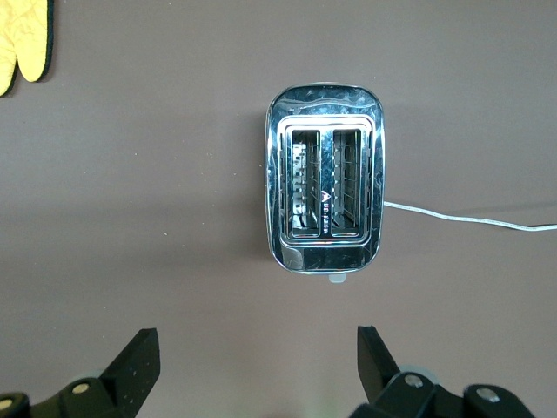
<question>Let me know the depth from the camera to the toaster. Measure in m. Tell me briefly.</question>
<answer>Maybe 0.419 m.</answer>
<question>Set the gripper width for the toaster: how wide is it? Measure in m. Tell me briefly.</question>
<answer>About 0.152 m, judging by the image.</answer>
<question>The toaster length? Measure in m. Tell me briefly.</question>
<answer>About 0.245 m, I think.</answer>
